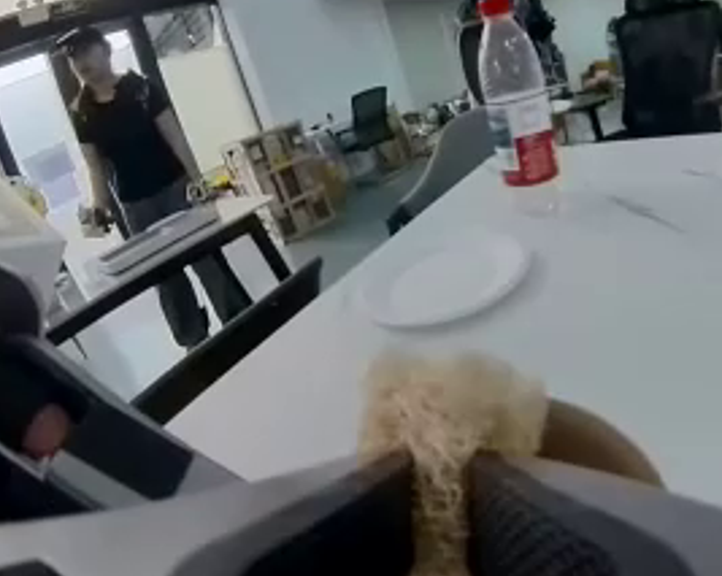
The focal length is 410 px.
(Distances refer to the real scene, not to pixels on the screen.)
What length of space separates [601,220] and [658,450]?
0.827ft

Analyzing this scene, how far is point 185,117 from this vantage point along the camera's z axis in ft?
12.814

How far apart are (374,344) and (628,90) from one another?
190.4 centimetres

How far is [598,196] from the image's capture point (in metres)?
0.377

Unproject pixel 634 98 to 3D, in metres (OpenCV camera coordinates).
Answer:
(1.214, -0.860, 1.461)

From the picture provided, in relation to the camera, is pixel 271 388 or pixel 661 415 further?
pixel 271 388

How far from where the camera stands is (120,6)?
3.187 meters

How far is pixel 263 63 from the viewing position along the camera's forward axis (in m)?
3.959

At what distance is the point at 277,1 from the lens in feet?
12.748

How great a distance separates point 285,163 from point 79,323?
8.220 feet

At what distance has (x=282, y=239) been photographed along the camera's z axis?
335.9 cm

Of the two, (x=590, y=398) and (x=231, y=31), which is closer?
(x=590, y=398)

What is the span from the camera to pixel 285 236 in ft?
11.065

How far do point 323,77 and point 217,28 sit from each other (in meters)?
1.280

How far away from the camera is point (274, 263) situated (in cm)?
113.5

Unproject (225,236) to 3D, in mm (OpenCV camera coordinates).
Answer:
(-329, -120, 991)
